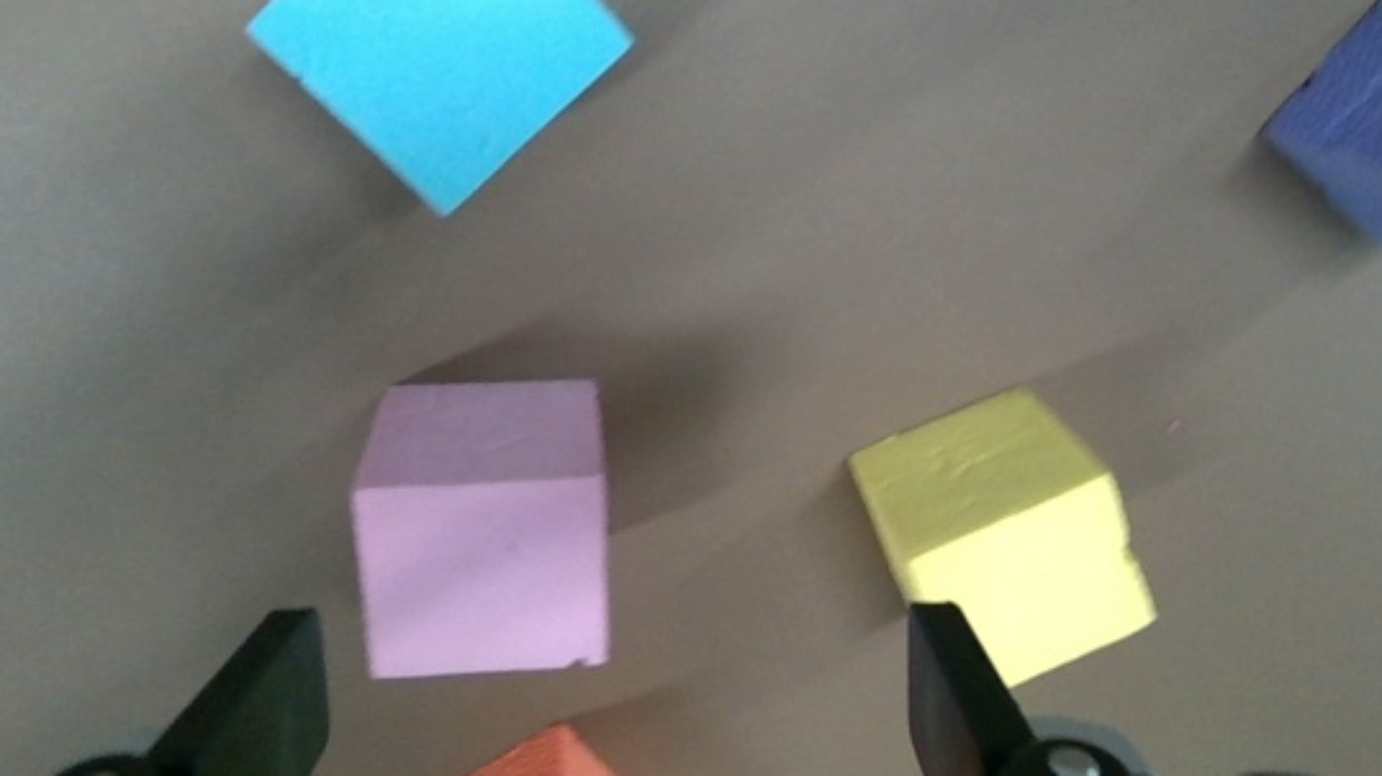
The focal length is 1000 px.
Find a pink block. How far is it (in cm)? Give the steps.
Position in the image: (481, 528)
Opposite edges: (475, 386), (484, 671)
Size in pixels = √((484 − 475)² + (671 − 386)²) = 285 px
Physical size ≈ 7.9 cm
Distance = focal length × physical size ÷ size in pixels = 1000 × 7.9 ÷ 285 = 27.7 cm
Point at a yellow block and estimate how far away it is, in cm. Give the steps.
Position in the image: (995, 510)
Opposite edges: (957, 411), (1058, 664)
Size in pixels = √((1058 − 957)² + (664 − 411)²) = 272 px
Physical size ≈ 8.0 cm
Distance = focal length × physical size ÷ size in pixels = 1000 × 8.0 ÷ 272 = 29.4 cm
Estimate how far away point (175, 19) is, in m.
0.261
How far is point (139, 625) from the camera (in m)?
0.318
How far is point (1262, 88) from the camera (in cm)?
30.5
